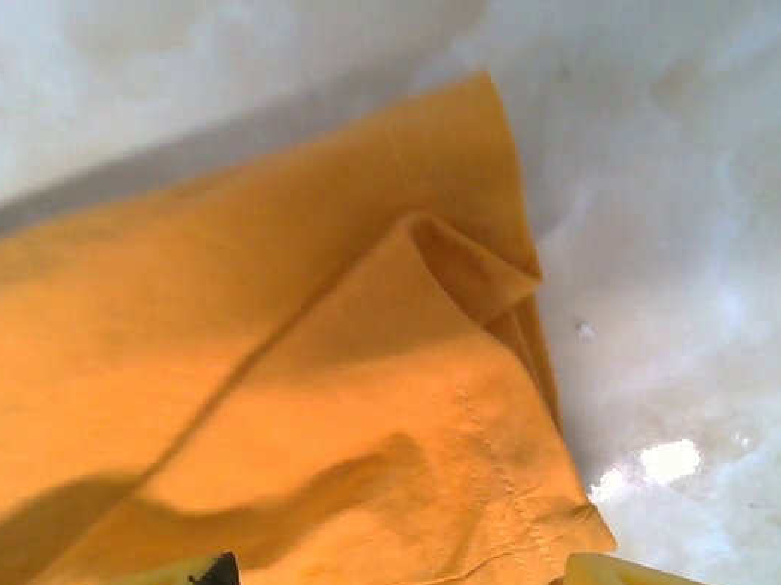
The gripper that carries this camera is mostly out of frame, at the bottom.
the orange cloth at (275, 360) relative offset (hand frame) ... 2.9 centimetres to the left / 1.3 centimetres up / 5.6 centimetres forward.
